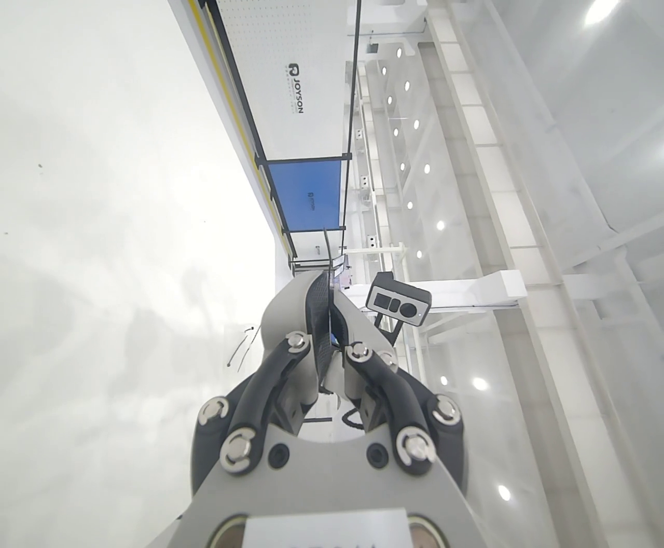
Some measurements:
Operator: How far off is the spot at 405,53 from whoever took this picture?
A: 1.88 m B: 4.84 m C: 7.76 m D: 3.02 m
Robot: B: 4.84 m
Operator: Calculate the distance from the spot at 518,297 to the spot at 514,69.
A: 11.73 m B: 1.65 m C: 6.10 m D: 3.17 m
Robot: D: 3.17 m
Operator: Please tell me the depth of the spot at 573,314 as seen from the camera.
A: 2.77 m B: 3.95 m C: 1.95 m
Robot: A: 2.77 m
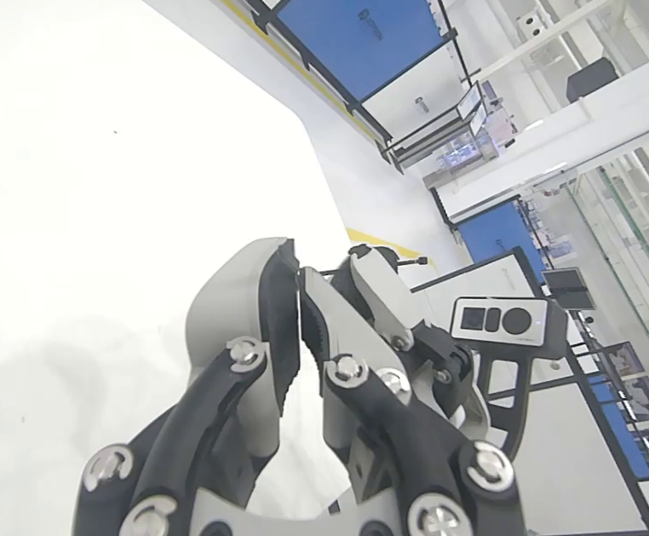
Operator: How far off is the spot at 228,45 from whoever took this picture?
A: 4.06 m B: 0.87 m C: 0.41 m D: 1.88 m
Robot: D: 1.88 m
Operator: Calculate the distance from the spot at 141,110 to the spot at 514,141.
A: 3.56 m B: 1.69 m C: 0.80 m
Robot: A: 3.56 m
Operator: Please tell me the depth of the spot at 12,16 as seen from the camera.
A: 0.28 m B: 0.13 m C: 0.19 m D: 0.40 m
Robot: A: 0.28 m
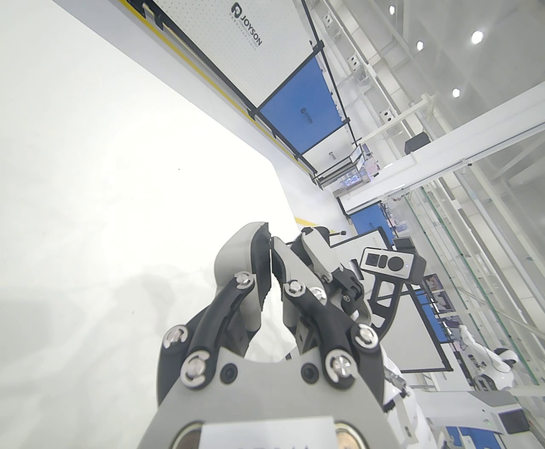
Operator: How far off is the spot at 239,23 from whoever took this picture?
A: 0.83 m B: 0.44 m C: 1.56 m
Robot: C: 1.56 m
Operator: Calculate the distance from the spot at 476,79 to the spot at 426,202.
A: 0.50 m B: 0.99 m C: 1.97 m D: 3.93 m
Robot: C: 1.97 m
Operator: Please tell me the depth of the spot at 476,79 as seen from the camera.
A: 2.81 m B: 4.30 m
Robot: A: 2.81 m
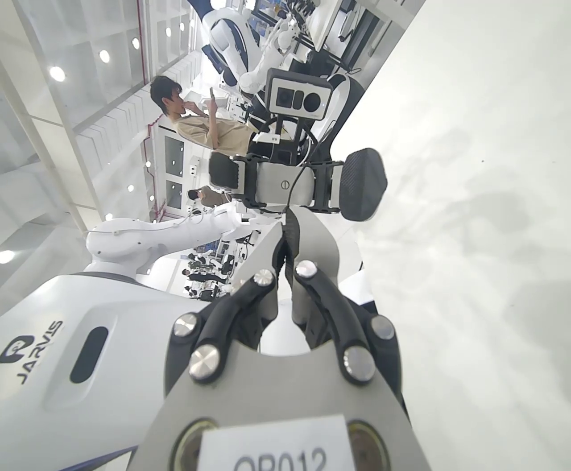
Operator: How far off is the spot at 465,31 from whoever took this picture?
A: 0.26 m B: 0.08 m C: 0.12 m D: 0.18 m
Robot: A: 0.26 m
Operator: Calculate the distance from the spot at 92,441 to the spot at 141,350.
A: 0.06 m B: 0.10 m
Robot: B: 0.10 m
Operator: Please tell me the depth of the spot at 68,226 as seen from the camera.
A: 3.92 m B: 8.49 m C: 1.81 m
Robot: A: 3.92 m
